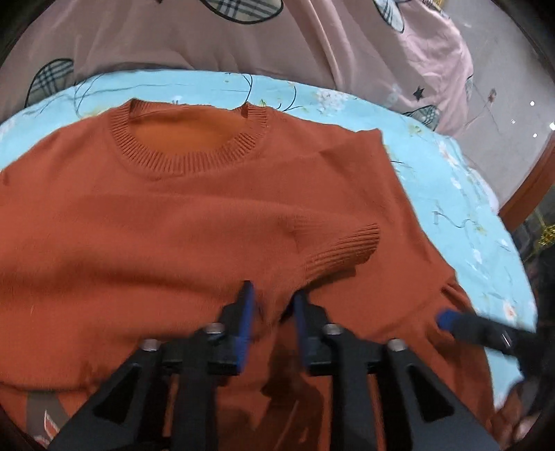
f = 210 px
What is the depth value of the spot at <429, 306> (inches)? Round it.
~6in
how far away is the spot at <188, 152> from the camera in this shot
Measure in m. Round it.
~0.17m
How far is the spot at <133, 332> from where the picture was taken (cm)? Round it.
~9cm
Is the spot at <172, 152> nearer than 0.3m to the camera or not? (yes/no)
yes
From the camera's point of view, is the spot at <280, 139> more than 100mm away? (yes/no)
yes
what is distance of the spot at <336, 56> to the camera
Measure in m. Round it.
~0.28m
